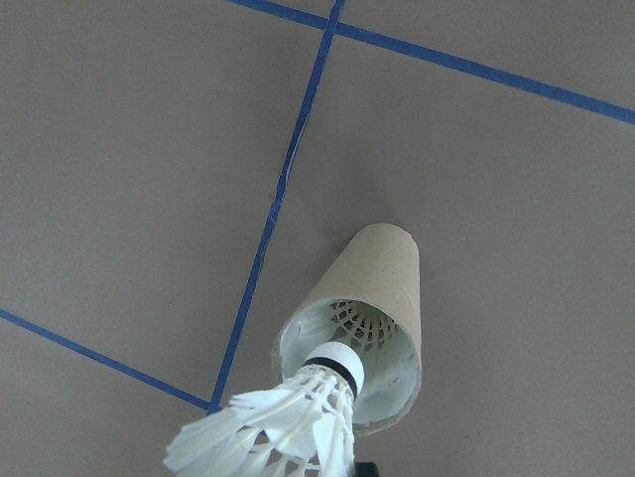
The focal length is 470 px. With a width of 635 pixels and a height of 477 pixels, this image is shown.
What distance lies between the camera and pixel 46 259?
512 mm

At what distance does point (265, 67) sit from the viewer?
0.42 m

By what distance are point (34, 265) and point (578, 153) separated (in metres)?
0.55

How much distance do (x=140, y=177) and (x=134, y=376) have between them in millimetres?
217

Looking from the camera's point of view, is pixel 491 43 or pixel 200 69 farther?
pixel 200 69

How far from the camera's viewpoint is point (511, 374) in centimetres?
42.2

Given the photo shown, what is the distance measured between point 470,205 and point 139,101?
1.073 feet

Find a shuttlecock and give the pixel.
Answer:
(288, 422)

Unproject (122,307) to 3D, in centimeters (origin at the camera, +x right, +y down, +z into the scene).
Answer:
(-20.8, 6.5, 50.0)

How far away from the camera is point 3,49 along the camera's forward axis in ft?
1.56

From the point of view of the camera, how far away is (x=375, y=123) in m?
0.41

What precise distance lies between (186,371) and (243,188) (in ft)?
0.68

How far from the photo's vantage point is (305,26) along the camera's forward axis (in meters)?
0.41

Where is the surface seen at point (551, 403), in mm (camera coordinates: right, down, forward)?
(210, 140, 419)

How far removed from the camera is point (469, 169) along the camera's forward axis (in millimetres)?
399

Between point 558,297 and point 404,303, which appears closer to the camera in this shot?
point 404,303

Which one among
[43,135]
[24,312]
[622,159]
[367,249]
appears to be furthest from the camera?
[24,312]

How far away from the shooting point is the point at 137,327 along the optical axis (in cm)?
50.1
